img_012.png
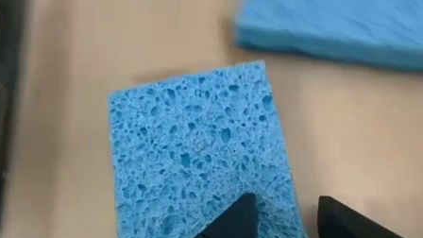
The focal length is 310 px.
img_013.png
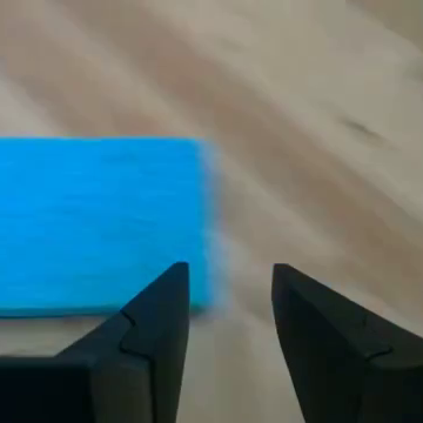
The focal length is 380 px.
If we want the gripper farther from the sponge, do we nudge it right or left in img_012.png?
left

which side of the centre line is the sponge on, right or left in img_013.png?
left

